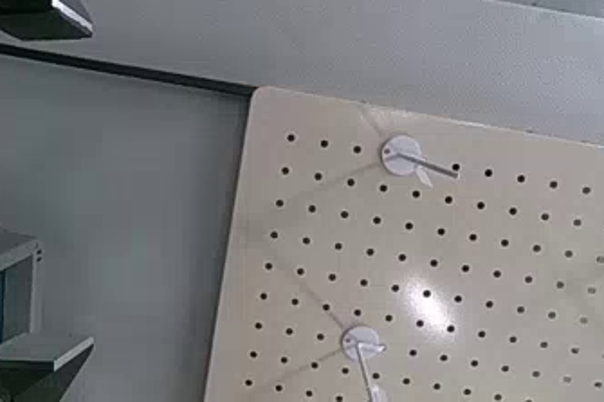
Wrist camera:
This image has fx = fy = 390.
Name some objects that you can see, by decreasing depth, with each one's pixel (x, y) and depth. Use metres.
- white pegboard hook: [359, 343], 0.353 m
- white pegboard hook: [402, 154], 0.334 m

